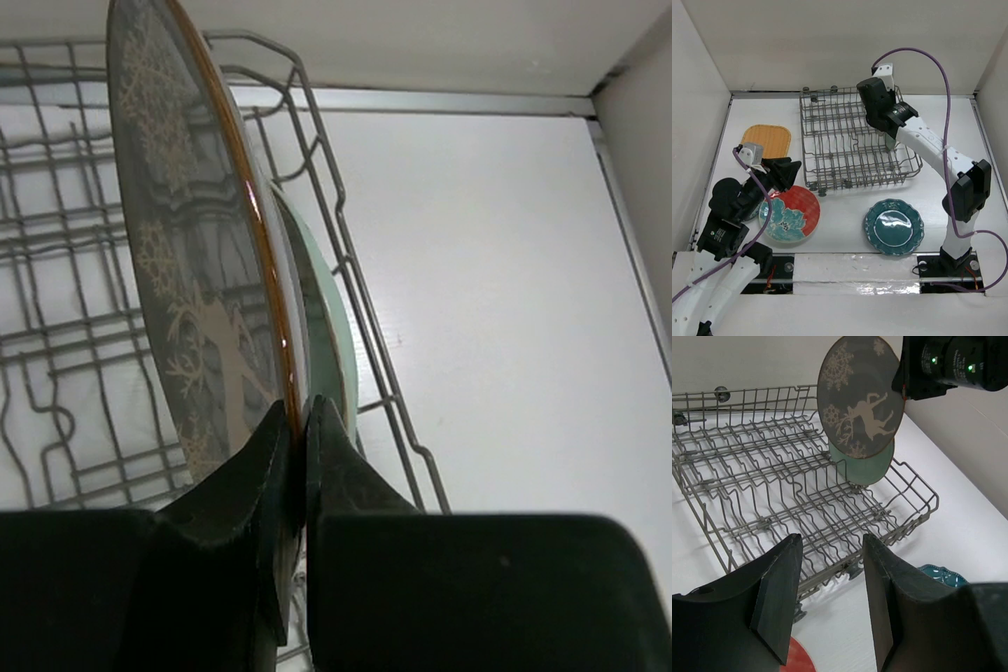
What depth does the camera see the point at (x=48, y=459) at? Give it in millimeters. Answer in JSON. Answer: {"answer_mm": 356}
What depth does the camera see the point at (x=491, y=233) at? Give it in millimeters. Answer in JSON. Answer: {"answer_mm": 519}
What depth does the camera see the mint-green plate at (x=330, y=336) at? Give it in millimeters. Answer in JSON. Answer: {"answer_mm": 228}
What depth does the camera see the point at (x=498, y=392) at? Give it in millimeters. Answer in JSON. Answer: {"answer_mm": 475}
